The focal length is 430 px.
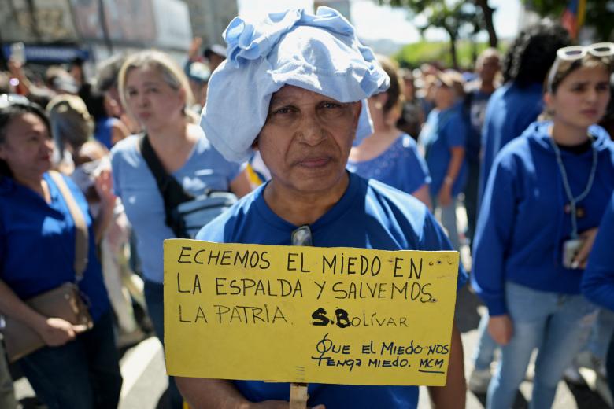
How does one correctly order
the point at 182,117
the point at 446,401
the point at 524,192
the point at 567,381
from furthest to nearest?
the point at 567,381
the point at 182,117
the point at 524,192
the point at 446,401

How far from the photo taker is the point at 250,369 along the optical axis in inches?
42.2

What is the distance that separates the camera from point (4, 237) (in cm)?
183

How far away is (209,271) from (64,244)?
133 centimetres

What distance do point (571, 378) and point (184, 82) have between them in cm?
303

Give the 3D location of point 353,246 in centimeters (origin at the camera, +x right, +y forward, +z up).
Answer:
(13, 117, -12)

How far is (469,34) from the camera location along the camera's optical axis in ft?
88.3

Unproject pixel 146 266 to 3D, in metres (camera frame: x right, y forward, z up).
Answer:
(-0.82, 2.17, -0.31)

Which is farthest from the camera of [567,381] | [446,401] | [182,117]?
[567,381]

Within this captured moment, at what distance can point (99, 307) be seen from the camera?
219 centimetres

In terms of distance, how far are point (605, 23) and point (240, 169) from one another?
2200cm

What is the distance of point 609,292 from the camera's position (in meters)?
1.55

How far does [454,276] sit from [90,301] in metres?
1.87

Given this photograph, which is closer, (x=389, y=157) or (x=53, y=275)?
(x=53, y=275)

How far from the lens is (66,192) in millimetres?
2129

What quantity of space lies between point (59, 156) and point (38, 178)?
4.23 feet

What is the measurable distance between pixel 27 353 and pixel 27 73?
961cm

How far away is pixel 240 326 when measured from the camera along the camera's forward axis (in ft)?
3.47

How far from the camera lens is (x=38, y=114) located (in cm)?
206

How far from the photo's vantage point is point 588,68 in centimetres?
188

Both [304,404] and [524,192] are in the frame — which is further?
[524,192]

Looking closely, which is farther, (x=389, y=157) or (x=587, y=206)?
(x=389, y=157)

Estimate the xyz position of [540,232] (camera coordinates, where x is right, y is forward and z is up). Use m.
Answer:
(1.03, 1.88, -0.12)
